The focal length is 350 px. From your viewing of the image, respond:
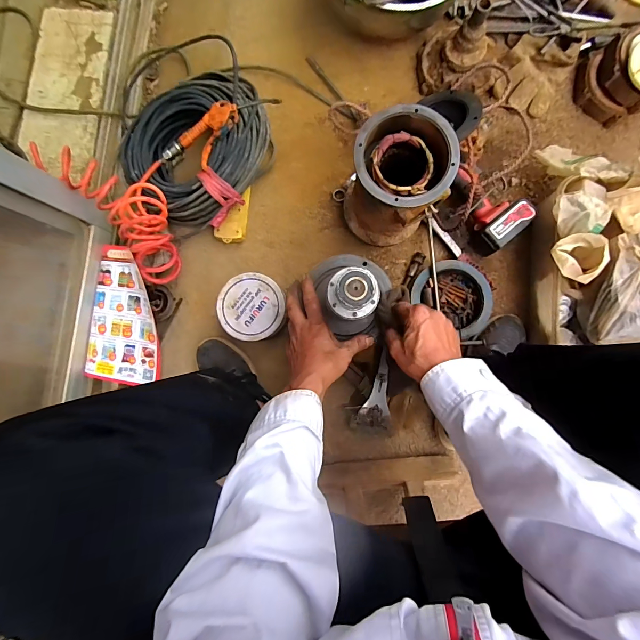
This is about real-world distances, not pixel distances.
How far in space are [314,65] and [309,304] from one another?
0.53 metres

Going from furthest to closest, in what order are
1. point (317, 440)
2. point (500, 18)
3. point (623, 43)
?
point (500, 18) > point (623, 43) > point (317, 440)

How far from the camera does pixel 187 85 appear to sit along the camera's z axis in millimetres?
647

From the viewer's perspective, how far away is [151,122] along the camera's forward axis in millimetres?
639

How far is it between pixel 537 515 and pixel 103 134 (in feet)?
3.16

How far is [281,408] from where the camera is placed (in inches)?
15.12

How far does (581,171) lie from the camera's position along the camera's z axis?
1.950 ft

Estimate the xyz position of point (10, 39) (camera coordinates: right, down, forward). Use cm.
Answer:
(-66.2, -60.0, 75.1)

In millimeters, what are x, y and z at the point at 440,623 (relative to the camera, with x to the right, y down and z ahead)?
(78, 195, 225)

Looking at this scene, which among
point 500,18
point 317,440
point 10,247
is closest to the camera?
point 317,440

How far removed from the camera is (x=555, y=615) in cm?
25.5

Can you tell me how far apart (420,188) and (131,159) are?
0.52m

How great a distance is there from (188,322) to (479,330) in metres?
0.56

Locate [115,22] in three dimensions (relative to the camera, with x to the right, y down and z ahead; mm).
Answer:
(-447, -653, 770)

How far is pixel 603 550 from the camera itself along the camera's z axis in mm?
249

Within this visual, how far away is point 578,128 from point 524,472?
73.6 cm

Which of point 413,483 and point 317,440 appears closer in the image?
point 317,440

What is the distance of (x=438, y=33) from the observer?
0.69 meters

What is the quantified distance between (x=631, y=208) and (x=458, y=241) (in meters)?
0.26

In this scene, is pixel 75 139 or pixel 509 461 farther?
pixel 75 139

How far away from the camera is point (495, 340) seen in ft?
2.11

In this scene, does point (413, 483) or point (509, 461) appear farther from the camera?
point (413, 483)

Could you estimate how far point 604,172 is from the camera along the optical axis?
1.954 ft
